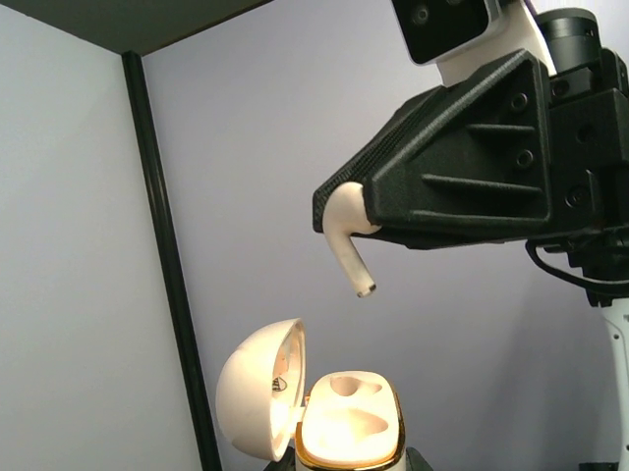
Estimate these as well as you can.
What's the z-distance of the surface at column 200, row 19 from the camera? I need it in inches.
33.6 in
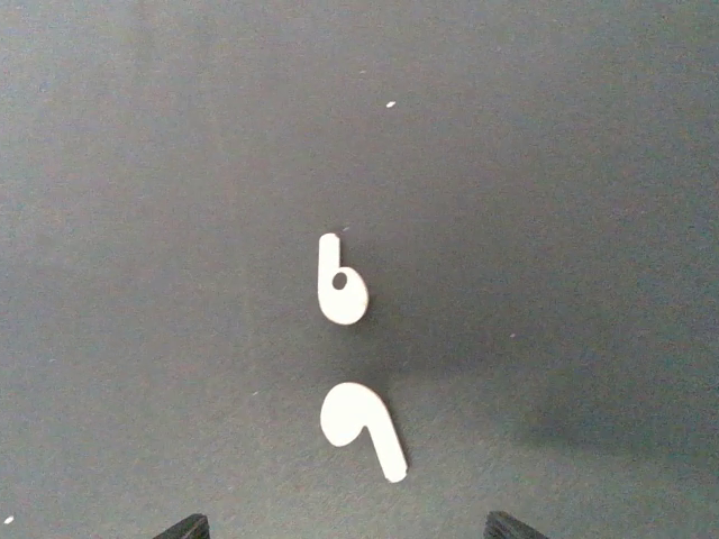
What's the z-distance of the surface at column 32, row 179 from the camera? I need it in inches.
8.7 in
